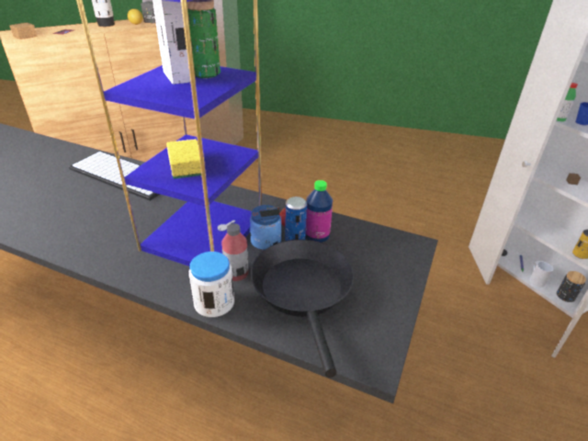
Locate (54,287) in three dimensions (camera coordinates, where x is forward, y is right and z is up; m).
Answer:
(2.074, -1.144, -0.318)

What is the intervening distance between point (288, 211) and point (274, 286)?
18.8 centimetres

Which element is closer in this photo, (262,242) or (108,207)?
(262,242)

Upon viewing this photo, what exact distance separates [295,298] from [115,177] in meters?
0.754

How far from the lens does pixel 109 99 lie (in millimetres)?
879

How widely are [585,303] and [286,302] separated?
1.289m

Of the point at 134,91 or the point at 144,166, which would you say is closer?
the point at 134,91

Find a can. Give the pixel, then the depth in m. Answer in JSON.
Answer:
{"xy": [295, 219], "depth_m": 1.083}

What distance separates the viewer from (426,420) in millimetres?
1585

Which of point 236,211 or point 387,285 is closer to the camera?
point 387,285

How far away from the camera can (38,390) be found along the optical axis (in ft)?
5.382

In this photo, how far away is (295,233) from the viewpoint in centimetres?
111.1

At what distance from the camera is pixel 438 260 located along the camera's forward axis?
2297 millimetres

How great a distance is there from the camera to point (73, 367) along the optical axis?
5.654 feet

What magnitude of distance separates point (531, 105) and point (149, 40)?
171.6 cm

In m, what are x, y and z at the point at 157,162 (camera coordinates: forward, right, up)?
(1.058, -0.333, 0.142)

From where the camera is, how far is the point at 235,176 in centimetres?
103.1

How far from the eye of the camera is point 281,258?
3.594 feet

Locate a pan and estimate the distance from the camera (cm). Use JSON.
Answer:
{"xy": [304, 284], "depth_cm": 103.4}

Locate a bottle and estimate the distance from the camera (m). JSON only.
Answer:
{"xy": [319, 213], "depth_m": 1.110}
